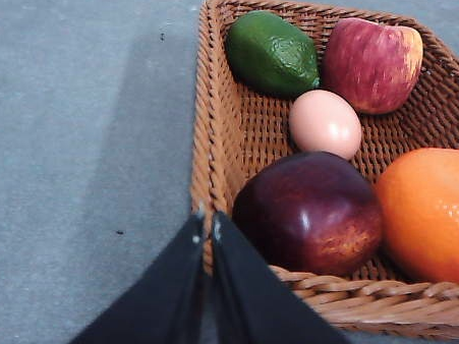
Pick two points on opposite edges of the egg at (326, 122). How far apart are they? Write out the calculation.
True size: about 4.7 cm
Opposite edges: (289, 115), (362, 130)
Size in pixels = sqrt((362 - 289)^2 + (130 - 115)^2) = 75 px
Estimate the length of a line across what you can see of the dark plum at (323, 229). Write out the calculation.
True size: about 6.0 cm
Opposite edges: (269, 165), (357, 268)
Size in pixels = sqrt((357 - 269)^2 + (268 - 165)^2) = 135 px
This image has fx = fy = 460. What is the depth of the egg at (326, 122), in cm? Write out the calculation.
Distance from the camera = focal length * true size / size in pixels = 460 * 4.7 / 75 = 28.8 cm
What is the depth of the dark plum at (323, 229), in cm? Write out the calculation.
Distance from the camera = focal length * true size / size in pixels = 460 * 6.0 / 135 = 20.4 cm
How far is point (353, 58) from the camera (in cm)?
33.6
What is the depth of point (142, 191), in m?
0.289
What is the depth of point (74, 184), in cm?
28.7
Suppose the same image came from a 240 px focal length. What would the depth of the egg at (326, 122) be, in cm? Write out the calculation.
Distance from the camera = focal length * true size / size in pixels = 240 * 4.7 / 75 = 15.0 cm
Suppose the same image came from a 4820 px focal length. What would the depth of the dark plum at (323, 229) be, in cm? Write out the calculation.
Distance from the camera = focal length * true size / size in pixels = 4820 * 6.0 / 135 = 214.2 cm
